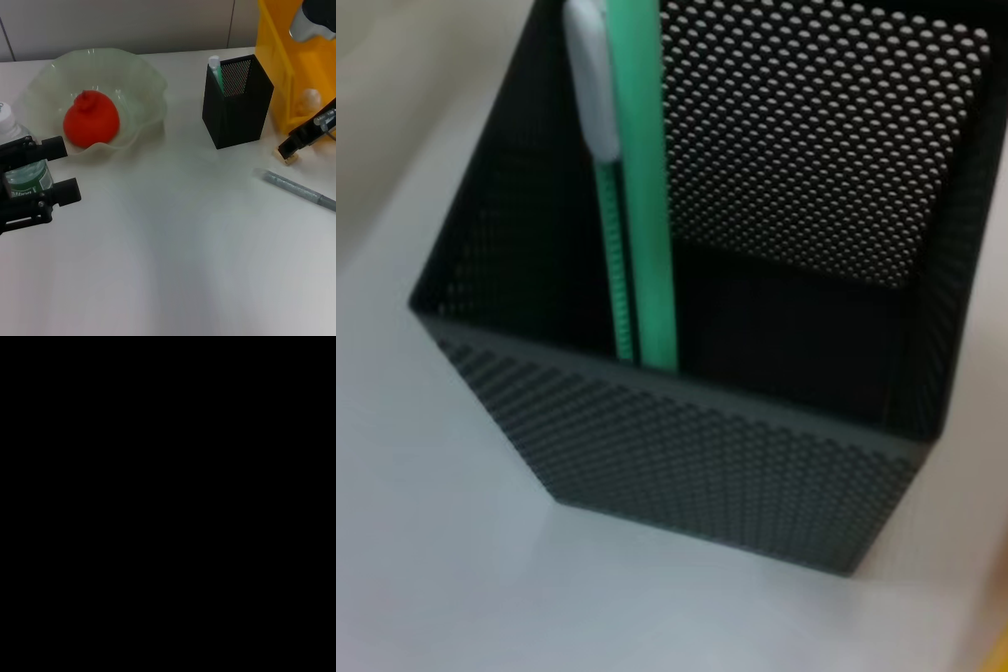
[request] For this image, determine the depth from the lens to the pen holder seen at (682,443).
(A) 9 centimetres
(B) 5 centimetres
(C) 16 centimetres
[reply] (C)
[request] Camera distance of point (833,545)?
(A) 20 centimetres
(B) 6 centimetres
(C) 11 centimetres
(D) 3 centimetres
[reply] (A)
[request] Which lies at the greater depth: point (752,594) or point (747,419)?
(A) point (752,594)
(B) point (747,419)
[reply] (A)
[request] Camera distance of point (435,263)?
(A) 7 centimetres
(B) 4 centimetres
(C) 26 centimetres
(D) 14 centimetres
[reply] (D)
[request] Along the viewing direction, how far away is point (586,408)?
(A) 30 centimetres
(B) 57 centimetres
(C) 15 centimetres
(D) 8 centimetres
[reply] (C)
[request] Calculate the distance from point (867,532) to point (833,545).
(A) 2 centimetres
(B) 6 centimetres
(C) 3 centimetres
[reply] (A)
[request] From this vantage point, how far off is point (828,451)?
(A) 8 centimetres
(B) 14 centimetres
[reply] (B)
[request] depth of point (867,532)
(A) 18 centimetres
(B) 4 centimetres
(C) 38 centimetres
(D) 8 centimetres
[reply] (A)
